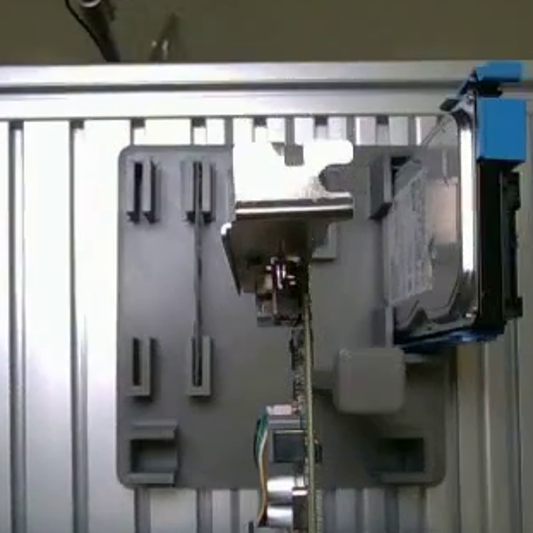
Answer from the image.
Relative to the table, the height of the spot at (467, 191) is 6.1 inches.
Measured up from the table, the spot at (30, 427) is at 0.0 inches.
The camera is 17.0 inches above the table.
